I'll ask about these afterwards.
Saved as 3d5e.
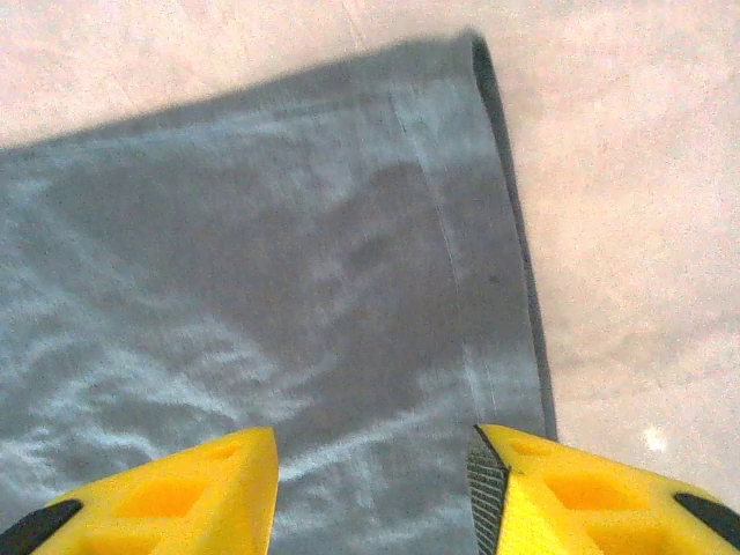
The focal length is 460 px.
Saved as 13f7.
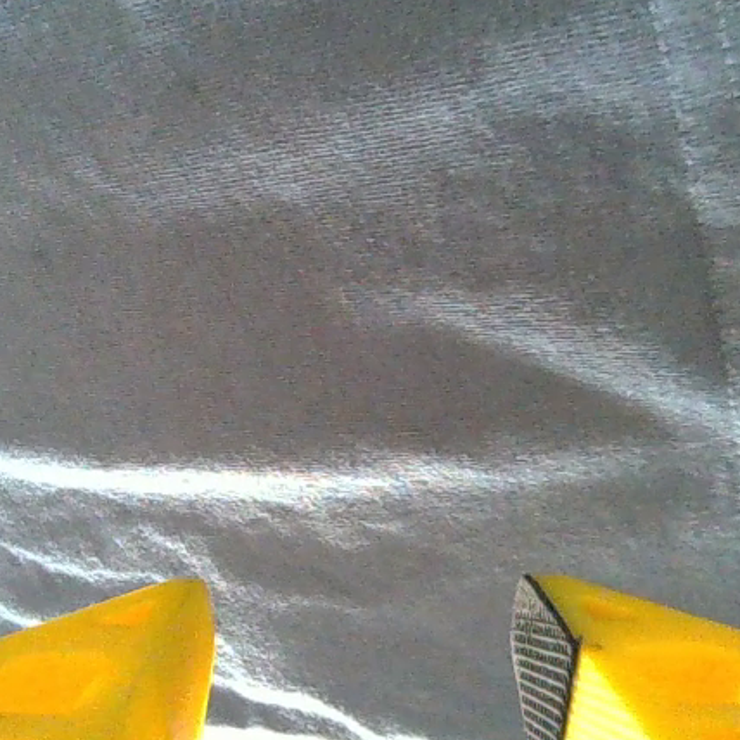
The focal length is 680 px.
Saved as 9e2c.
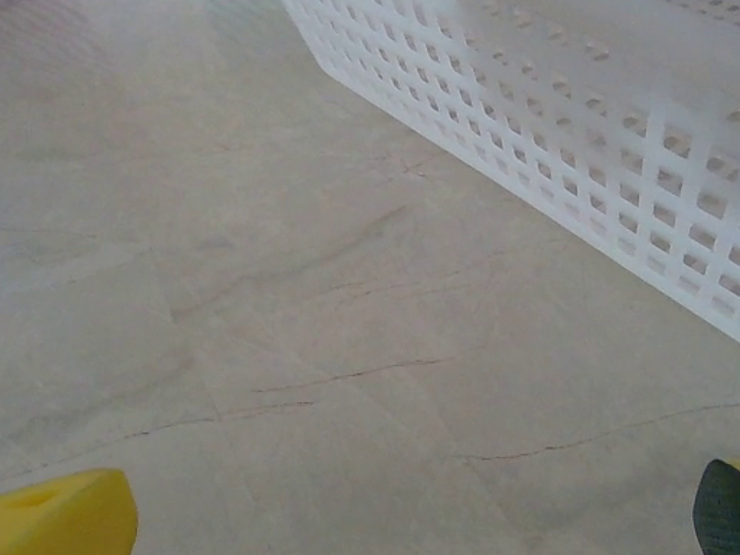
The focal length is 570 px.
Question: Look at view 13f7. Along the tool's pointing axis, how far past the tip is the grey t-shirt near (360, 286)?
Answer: 0.040 m

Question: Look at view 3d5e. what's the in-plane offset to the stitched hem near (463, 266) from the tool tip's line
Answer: right: 0.029 m, up: 0.012 m

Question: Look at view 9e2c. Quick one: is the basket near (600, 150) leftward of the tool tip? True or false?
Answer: false

